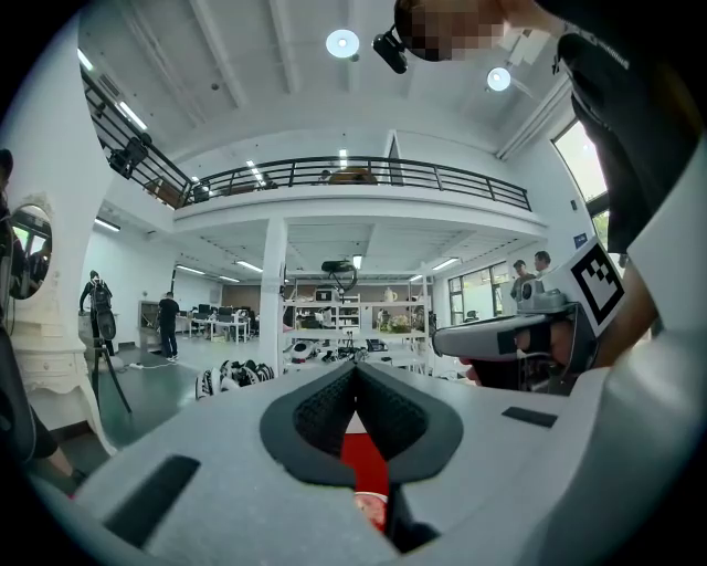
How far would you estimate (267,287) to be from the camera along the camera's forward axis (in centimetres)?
205.8

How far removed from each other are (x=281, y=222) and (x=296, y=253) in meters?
2.25

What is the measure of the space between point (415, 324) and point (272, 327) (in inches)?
88.33

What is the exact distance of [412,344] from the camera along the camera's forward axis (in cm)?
267.1

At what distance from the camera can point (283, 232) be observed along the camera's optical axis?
226.8 cm

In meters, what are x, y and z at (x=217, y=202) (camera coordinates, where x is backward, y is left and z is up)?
(-2.159, 2.287, 1.292)

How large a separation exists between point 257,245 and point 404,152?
13.353 ft

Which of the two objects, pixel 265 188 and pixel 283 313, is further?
pixel 265 188

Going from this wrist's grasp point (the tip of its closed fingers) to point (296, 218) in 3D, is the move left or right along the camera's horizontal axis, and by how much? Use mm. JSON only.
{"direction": "left", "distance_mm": 855}

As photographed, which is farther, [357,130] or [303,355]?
[357,130]

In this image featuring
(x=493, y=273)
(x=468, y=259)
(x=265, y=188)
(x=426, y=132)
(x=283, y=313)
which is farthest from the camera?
(x=468, y=259)

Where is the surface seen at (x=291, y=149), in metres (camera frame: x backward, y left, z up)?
(-4.369, 2.049, 4.211)

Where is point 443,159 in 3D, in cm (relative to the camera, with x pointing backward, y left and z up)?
(-299.9, -198.6, 271.0)

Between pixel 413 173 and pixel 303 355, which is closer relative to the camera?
pixel 303 355

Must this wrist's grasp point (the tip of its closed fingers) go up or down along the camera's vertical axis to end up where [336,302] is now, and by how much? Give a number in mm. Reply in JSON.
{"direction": "down", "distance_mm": 232}

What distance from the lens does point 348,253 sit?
15.100 ft

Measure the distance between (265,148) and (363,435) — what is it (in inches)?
263.86

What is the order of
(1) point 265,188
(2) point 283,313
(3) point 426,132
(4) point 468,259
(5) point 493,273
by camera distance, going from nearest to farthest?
(2) point 283,313
(1) point 265,188
(3) point 426,132
(5) point 493,273
(4) point 468,259

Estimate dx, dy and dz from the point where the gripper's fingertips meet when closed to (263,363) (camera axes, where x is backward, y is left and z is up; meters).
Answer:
(-1.767, 1.191, -1.019)

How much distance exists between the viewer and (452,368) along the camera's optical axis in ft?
9.71

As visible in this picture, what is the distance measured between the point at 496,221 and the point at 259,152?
6.78 metres

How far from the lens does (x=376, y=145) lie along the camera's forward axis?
432.8 cm

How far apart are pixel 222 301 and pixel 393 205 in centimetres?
738.2

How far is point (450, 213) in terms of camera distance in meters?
2.33

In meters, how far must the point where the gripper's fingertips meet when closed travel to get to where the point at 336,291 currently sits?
2.32

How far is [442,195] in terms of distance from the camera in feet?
7.55

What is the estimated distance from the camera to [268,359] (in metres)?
1.92
